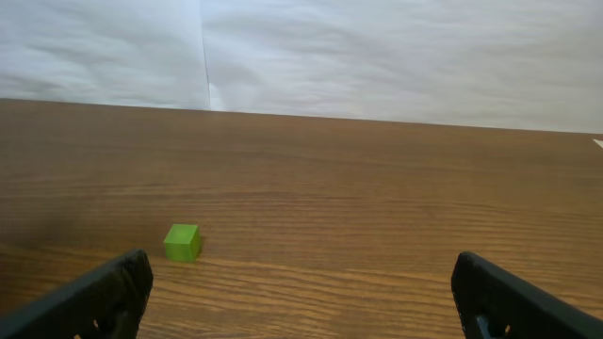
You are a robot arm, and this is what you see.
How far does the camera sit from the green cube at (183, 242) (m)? I'd estimate 0.301 m.
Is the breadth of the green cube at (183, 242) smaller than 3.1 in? yes
